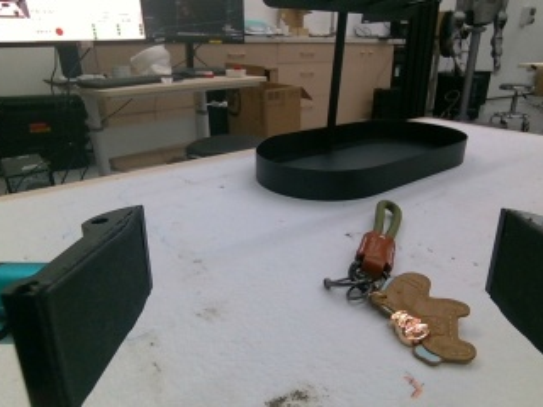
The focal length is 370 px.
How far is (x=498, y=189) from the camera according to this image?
367 mm

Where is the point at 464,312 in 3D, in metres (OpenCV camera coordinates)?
(0.098, 0.056, 0.184)

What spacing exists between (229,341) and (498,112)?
14.569ft

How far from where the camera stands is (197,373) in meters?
0.16

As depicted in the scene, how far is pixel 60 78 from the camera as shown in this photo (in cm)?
157.3

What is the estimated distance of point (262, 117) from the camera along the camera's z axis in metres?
2.24

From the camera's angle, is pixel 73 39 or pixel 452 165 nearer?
pixel 452 165

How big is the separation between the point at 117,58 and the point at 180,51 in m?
0.37

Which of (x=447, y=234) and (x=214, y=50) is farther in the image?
(x=214, y=50)

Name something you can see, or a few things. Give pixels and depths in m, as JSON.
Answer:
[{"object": "brown gingerbread-shaped leather tag", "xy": [425, 319], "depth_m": 0.183}]

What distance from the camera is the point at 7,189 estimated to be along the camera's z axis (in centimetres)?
146.2

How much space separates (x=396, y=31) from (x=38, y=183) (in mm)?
3048

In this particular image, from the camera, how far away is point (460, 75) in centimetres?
365.7

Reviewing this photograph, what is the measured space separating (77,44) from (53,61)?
1.36m

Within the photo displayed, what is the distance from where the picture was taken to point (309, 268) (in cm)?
24.0

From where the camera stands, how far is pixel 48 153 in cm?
249.6

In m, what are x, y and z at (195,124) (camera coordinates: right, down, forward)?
(-0.420, -0.441, 2.073)

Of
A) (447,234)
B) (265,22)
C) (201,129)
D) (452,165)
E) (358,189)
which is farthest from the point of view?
(265,22)
